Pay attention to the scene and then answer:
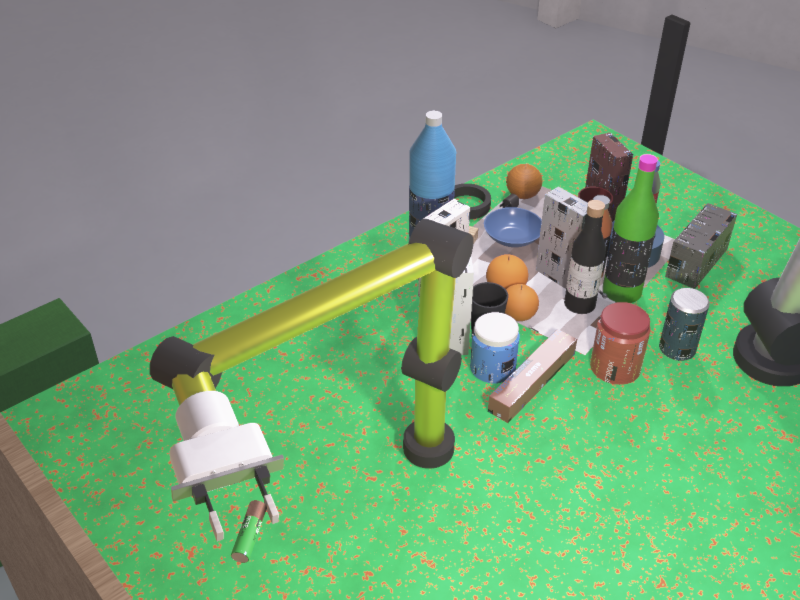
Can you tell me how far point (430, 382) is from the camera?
142.4cm

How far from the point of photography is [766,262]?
1946mm

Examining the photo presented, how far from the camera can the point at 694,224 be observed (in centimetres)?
189.1

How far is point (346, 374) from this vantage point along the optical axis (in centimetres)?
170.6

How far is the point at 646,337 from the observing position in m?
1.628

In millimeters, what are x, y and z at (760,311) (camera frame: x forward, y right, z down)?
(1660, 618, 20)

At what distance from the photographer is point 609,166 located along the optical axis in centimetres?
193.9

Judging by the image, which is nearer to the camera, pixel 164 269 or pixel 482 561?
pixel 482 561

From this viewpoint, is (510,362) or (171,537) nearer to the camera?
(171,537)

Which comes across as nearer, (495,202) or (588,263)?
(588,263)

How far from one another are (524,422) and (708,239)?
1.807 feet

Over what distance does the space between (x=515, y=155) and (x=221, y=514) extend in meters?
2.689

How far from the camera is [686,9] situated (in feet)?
14.883

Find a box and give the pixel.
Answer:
(609, 168)

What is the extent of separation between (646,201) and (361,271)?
666 millimetres

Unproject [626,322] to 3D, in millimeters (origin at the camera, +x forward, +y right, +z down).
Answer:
(1628, 381, 38)

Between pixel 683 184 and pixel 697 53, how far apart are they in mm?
2693

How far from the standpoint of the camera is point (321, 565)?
141.3cm
